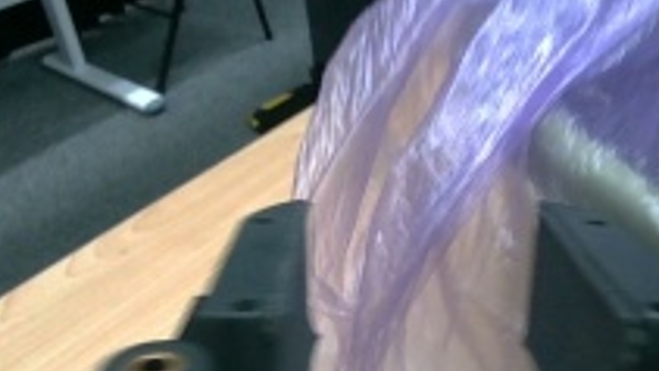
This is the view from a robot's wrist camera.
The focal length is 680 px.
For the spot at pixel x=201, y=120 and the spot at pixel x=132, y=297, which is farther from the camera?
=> the spot at pixel x=201, y=120
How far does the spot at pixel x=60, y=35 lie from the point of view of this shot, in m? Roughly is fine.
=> 1.97 m
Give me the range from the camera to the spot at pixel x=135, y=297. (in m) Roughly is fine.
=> 0.37 m
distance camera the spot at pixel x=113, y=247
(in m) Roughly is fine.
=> 0.41 m
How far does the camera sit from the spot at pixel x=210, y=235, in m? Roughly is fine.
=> 0.41 m
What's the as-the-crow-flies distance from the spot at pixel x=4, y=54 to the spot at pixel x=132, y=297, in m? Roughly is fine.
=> 1.99 m
